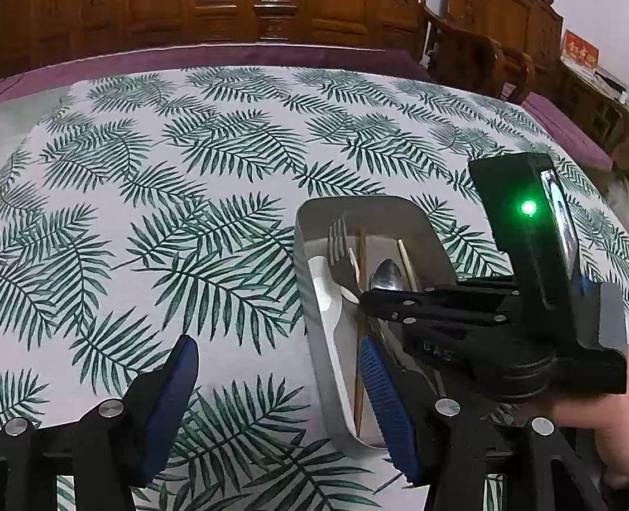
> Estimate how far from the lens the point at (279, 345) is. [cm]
26.6 cm
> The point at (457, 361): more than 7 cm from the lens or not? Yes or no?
yes
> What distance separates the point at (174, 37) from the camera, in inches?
40.6 in
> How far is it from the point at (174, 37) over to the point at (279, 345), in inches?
50.5 in
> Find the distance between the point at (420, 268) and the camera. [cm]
31.4 cm
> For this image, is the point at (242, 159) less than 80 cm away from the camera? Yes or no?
yes
